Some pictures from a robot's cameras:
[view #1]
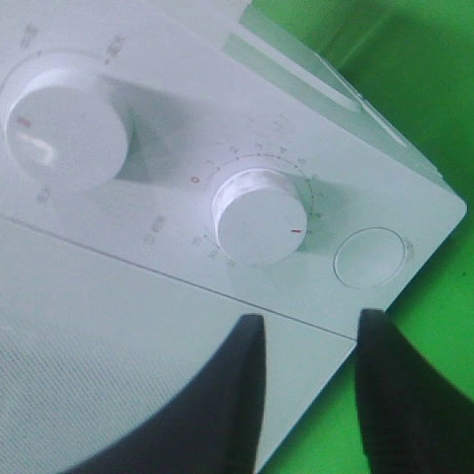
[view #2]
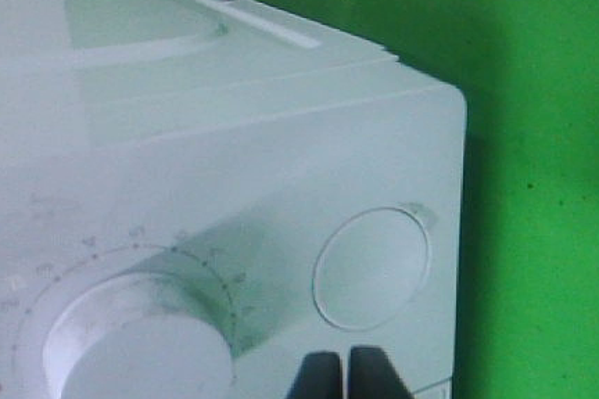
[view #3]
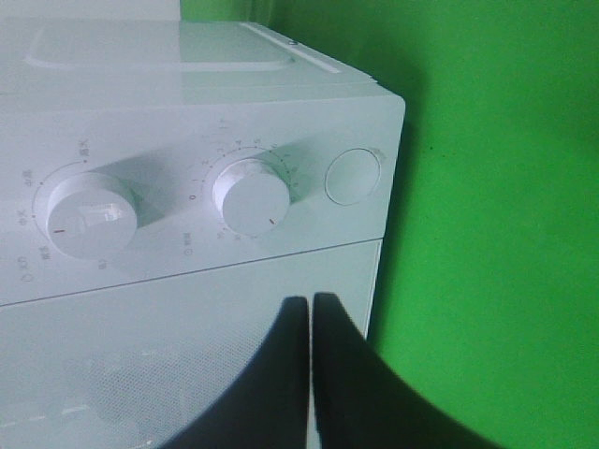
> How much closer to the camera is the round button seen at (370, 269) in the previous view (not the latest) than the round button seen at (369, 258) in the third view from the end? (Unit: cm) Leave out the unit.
6.0
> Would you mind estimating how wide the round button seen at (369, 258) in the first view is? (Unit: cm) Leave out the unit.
3.4
